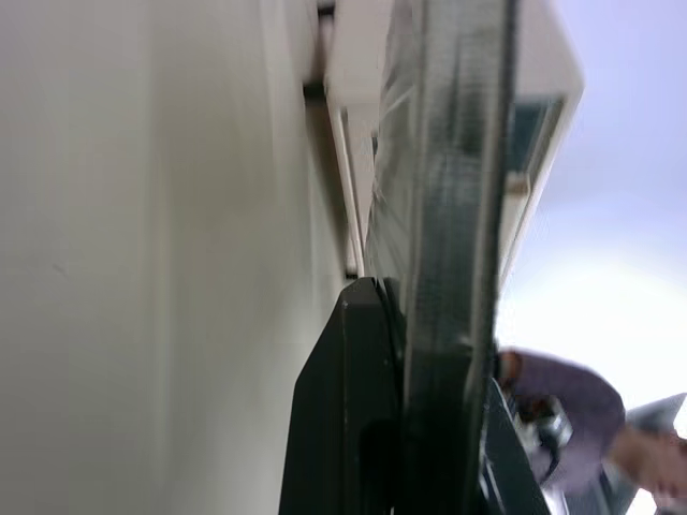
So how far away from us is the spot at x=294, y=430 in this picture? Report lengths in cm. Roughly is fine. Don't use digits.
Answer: six centimetres
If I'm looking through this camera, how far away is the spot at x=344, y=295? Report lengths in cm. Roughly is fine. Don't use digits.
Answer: eight centimetres
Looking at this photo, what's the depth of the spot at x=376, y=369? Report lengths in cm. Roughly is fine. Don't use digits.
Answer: six centimetres
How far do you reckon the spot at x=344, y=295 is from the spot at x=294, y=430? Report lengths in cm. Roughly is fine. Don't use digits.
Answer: three centimetres
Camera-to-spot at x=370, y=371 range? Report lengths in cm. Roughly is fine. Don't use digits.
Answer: six centimetres
